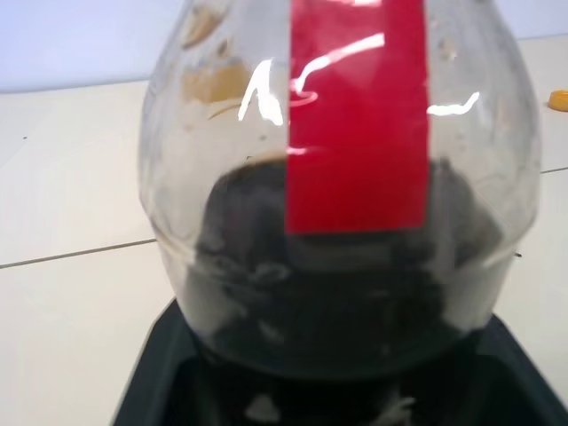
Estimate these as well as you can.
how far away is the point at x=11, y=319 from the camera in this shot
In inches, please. Roughly 6.5in
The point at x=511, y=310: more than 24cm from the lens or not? No
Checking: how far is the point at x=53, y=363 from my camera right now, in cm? Roughly 14.6cm
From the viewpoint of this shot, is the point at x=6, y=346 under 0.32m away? Yes
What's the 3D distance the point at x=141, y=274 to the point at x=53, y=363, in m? Roughly 0.054m
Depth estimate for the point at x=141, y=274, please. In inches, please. Roughly 7.3in
